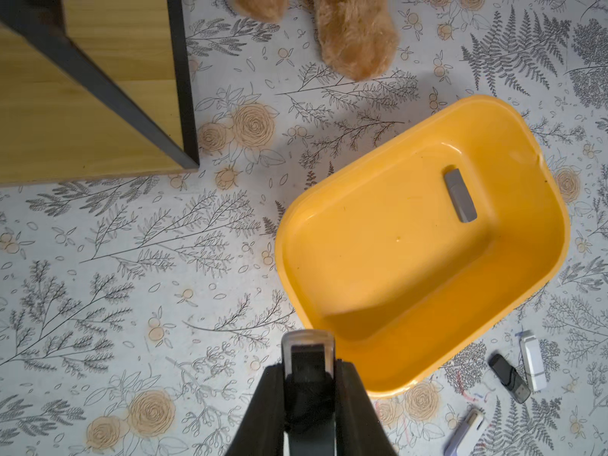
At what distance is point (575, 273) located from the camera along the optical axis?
0.301 m

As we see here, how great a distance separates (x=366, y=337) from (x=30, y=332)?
0.298 metres

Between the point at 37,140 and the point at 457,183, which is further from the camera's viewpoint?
the point at 457,183

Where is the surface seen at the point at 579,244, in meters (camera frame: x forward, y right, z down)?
(0.303, 0.327, 0.018)

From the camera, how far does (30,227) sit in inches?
8.61

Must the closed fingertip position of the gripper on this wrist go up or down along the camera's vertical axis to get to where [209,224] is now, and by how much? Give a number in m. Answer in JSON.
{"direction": "up", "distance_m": 0.053}

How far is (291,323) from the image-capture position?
25.1 centimetres

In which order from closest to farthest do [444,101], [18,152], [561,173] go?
[18,152]
[444,101]
[561,173]

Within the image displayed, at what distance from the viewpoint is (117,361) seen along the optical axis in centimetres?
22.6

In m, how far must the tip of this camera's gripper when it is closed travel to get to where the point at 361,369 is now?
0.158

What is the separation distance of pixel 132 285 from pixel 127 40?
0.202 m

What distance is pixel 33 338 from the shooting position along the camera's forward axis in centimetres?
21.7

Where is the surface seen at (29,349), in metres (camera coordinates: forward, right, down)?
(0.216, -0.232, 0.096)

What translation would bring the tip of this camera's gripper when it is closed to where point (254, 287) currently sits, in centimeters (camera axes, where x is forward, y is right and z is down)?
(15.1, -4.7, 0.3)

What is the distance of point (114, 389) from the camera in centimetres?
22.5

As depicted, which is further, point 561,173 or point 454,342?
point 561,173

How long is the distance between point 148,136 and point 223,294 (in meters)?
0.142

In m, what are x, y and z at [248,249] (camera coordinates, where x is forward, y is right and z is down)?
(0.246, -0.053, 0.020)

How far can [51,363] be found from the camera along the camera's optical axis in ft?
0.717

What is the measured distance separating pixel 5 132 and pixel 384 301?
360 millimetres

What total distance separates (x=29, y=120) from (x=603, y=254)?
60.6 centimetres

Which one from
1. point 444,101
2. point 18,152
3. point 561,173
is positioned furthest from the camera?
point 561,173

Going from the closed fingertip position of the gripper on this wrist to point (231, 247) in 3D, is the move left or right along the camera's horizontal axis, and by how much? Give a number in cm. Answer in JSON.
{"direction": "left", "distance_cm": 6.8}

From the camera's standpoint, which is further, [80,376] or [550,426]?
[550,426]

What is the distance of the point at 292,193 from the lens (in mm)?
254

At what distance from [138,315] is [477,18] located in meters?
0.458

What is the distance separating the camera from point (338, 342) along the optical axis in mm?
252
